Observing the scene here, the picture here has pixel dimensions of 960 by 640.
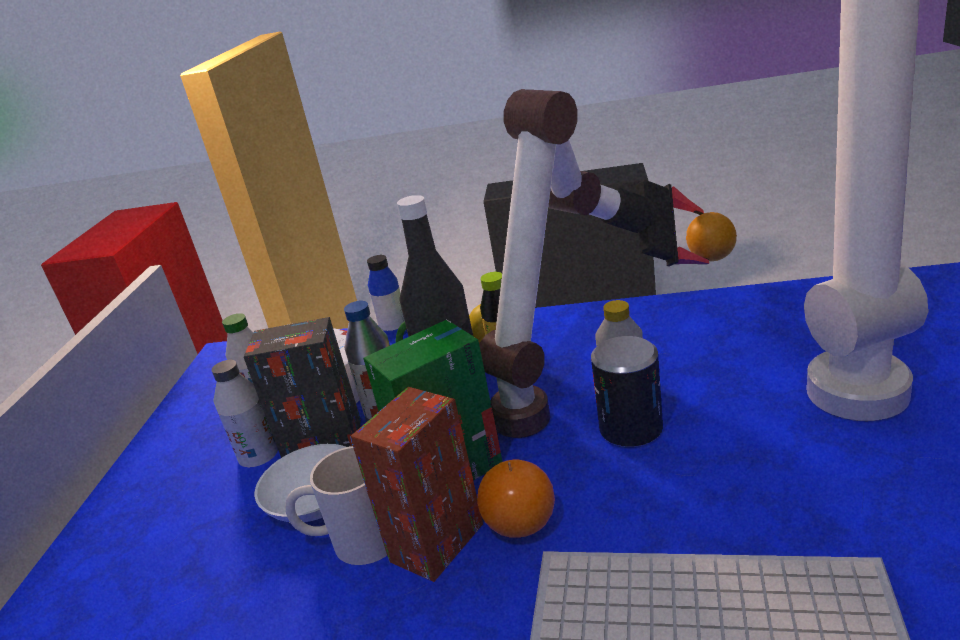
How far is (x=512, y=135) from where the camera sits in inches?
33.48

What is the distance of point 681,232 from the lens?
3147 mm

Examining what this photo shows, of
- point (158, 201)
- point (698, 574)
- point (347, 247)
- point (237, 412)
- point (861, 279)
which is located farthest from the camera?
point (158, 201)

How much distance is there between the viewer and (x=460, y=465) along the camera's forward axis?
75.0 centimetres

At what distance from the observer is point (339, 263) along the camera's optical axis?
269.8 cm

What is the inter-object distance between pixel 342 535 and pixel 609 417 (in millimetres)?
318

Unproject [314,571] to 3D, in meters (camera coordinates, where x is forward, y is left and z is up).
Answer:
(0.784, 0.171, -0.260)

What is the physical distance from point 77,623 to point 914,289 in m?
0.935

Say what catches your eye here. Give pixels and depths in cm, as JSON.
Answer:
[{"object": "box", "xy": [419, 481], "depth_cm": 69.9}, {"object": "mug", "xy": [341, 509], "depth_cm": 74.5}]

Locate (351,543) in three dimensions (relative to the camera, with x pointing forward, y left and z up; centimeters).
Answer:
(76.7, 13.0, -22.6)

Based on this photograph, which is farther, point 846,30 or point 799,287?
point 799,287

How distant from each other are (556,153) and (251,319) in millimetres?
2478

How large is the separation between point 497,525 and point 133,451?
0.572 metres

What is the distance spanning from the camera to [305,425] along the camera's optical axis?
932 mm

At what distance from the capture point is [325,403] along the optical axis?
3.015ft

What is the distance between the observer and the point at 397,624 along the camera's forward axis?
0.707 m

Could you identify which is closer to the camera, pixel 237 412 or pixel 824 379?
pixel 824 379

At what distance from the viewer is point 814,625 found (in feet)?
2.015
